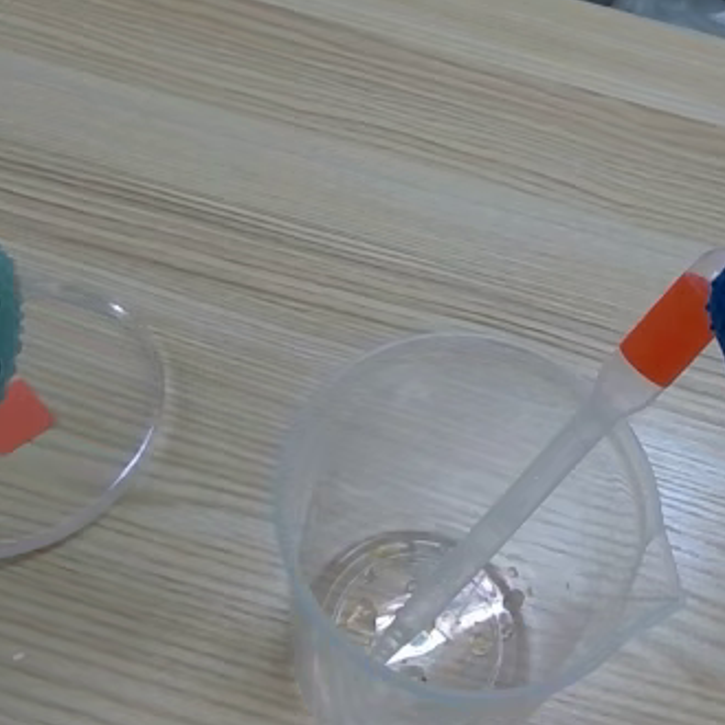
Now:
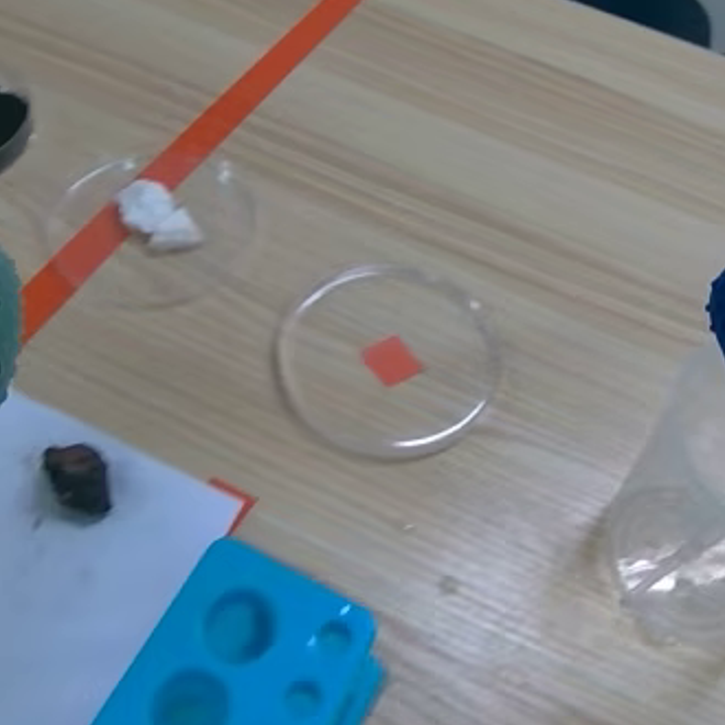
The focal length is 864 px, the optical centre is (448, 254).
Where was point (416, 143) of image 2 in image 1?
[79, 118]
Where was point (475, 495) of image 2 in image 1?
[119, 594]
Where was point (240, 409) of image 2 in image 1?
out of view
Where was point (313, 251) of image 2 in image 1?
out of view
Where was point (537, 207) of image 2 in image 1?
[236, 182]
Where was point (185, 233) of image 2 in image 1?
out of view
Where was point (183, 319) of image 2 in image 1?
out of view
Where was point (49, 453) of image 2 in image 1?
out of view
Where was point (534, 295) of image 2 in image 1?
[225, 298]
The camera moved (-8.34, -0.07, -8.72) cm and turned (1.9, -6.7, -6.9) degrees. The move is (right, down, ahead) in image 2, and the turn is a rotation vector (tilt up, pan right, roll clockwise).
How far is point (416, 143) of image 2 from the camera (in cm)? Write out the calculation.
Same point in image 1: (79, 118)
Lens distortion: small
Without the rotation = (79, 118) rotated by (-1.9, 6.7, 6.9) degrees = (211, 117)
Shift in x = 211 − 416 = -205 px
Pixels from centre = 211 − 448 = -237 px
Depth = (focal length × move right − pixels from centre × move ahead) ÷ shift = (864 × (-8.34) − (-237) × (-8.72)) ÷ (-205) = (-7205.76 − 2066.64) ÷ (-205) = -9272.4 ÷ (-205) = 45.2 cm
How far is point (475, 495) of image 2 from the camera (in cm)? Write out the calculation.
Same point in image 1: (119, 594)
Lens distortion: small
Without the rotation = (119, 594) rotated by (-1.9, 6.7, 6.9) degrees = (188, 578)
Shift in x = 188 − 475 = -287 px
Pixels from centre = 188 − 448 = -260 px
Depth = (focal length × move right − pixels from centre × move ahead) ÷ shift = (864 × (-8.34) − (-260) × (-8.72)) ÷ (-287) = (-7205.76 − 2267.2) ÷ (-287) = -9472.96 ÷ (-287) = 33.0 cm
